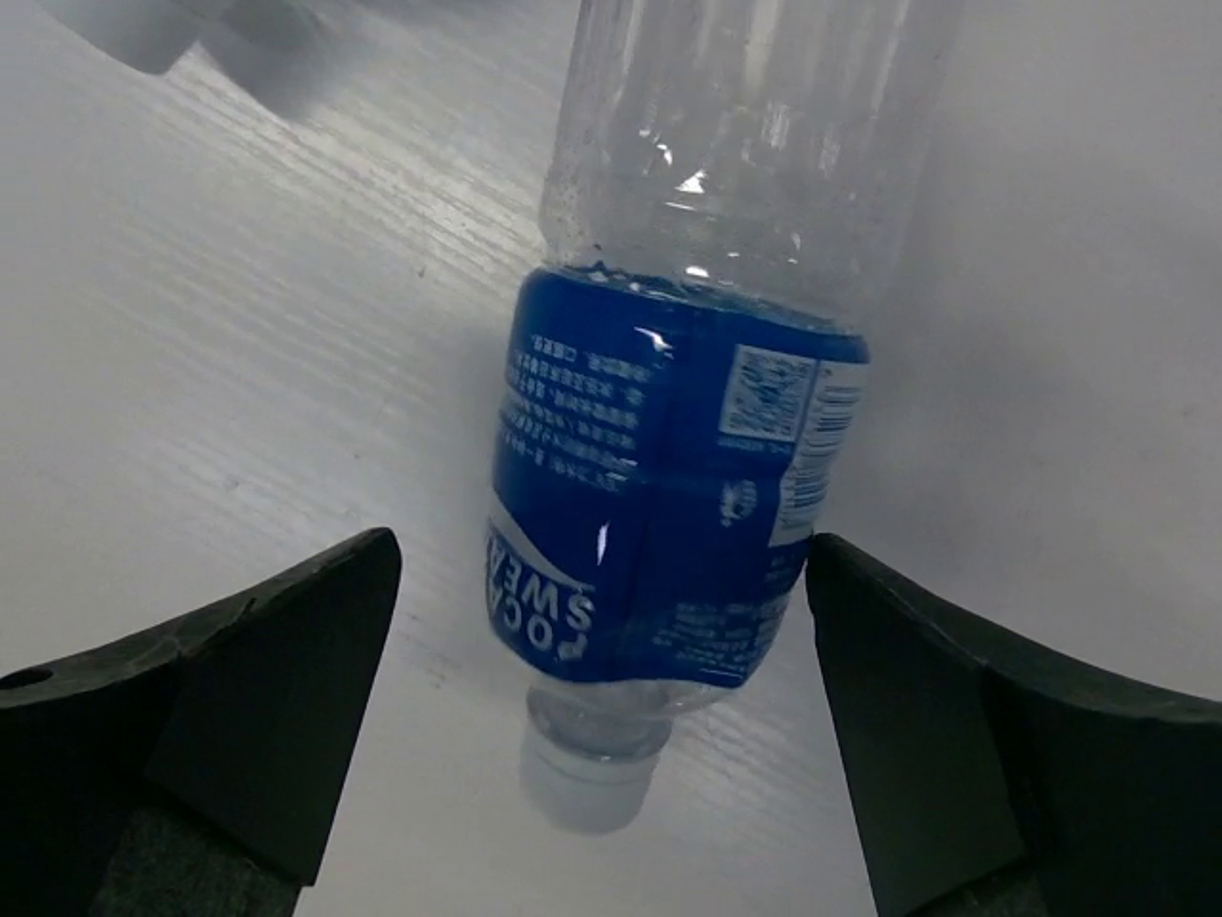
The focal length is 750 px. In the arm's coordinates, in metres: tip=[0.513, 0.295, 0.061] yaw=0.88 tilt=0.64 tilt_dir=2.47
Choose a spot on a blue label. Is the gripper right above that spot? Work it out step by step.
Blue label: at (669, 488)
Where the gripper would land: (598, 549)
Offset right in the picture ≈ 0.012 m
Offset up in the picture ≈ 0.019 m
Picture right, in the arm's axes = (cos(yaw), sin(yaw)) = (cos(0.88), sin(0.88)) = (0.637, 0.771)
Picture up, in the arm's axes = (-sin(yaw), cos(yaw)) = (-0.771, 0.637)
Move = offset right × picture right + offset up × picture up = 0.012 × (0.637, 0.771) + 0.019 × (-0.771, 0.637) = (-0.007, 0.021) m
Goal = tip + move = (0.513, 0.295) + (-0.007, 0.021) = (0.506, 0.316) m
Distance to move = √((-0.007)² + 0.021²) = 0.022 m
Lined up (within 0.02 m)? 0.022 ≥ 0.02, so no
